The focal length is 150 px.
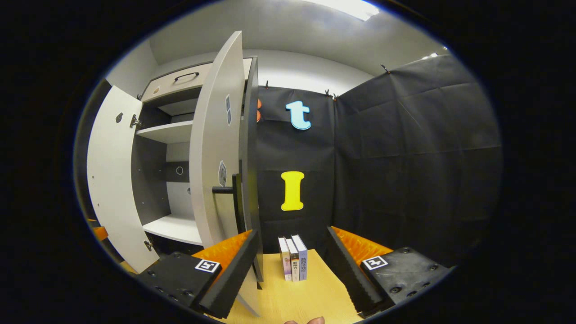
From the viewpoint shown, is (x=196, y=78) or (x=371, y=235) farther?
(x=371, y=235)

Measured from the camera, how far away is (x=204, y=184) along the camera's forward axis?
0.14 metres

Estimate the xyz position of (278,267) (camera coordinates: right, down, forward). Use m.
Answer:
(-0.059, 0.640, 0.616)

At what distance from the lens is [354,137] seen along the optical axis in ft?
3.06

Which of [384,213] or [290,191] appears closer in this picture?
[384,213]

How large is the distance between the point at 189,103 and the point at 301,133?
78.3 centimetres

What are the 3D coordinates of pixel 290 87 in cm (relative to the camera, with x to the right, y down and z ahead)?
(1.0, -77.9, 109.4)

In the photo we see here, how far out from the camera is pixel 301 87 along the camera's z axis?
112.5 centimetres

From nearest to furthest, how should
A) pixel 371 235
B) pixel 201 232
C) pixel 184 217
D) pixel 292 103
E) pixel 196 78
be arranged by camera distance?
pixel 201 232, pixel 196 78, pixel 184 217, pixel 371 235, pixel 292 103

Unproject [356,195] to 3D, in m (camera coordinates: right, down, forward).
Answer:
(0.465, 0.233, 0.897)

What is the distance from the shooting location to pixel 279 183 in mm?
995

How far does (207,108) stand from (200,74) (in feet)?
1.45

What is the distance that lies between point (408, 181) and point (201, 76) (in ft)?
3.50

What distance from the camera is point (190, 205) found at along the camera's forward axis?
1.970 ft

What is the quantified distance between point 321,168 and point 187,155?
2.939 ft

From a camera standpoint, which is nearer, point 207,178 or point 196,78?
point 207,178

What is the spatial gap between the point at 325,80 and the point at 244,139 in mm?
1426

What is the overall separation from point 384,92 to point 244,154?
925 mm

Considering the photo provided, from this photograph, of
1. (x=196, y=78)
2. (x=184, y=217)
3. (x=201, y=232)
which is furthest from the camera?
(x=184, y=217)

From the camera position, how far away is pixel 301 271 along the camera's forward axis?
1.527 ft

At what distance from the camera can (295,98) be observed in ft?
3.47

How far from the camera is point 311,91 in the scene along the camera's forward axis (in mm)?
1132

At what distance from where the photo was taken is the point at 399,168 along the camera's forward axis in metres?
0.62
